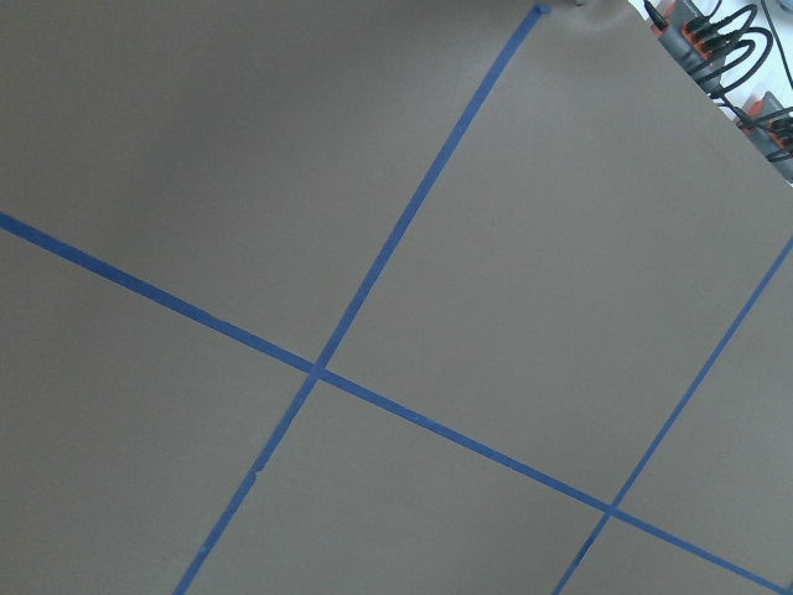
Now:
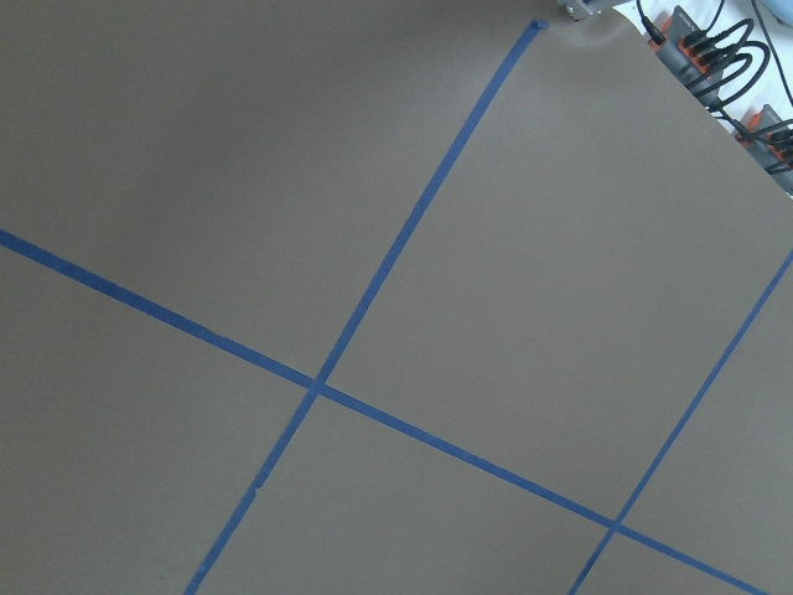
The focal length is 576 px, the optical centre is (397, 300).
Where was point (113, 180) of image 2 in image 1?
[113, 164]
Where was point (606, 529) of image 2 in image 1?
[602, 514]
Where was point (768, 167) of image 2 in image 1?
[769, 155]
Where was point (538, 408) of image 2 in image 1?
[536, 394]
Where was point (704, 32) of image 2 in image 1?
[707, 18]
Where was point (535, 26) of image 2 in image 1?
[538, 11]
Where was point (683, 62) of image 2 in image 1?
[685, 48]
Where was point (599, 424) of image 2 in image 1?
[596, 410]
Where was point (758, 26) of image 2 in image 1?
[762, 12]
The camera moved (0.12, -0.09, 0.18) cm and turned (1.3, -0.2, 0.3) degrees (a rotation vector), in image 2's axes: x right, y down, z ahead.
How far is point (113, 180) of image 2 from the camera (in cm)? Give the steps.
Same point in image 1: (113, 164)
Lens distortion: small
Corrected for the turn = (113, 164) rotated by (-1.3, 0.2, -0.3) degrees = (116, 179)
Parallax in x = 116 - 113 = 3 px, too small to triangulate
Estimated depth ≈ 39.7 cm
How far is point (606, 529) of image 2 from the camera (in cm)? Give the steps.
Same point in image 1: (602, 514)
Lens distortion: small
Corrected for the turn = (602, 514) rotated by (-1.3, 0.2, -0.3) degrees = (607, 528)
Parallax in x = 607 - 606 = 1 px, too small to triangulate
Estimated depth ≈ 63.8 cm
